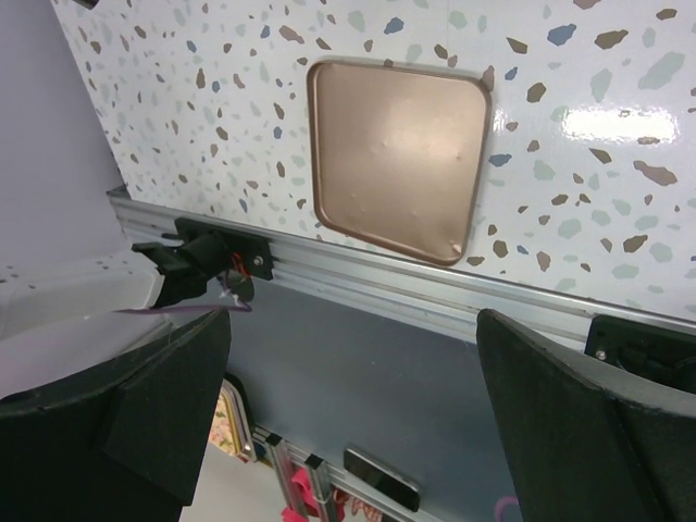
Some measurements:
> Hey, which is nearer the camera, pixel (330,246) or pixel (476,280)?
pixel (476,280)
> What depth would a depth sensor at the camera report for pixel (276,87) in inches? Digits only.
18.3
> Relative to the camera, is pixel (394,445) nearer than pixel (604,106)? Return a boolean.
false
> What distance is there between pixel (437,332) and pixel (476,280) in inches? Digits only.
3.8
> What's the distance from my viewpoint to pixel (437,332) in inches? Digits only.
20.2
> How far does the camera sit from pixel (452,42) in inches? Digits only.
13.6
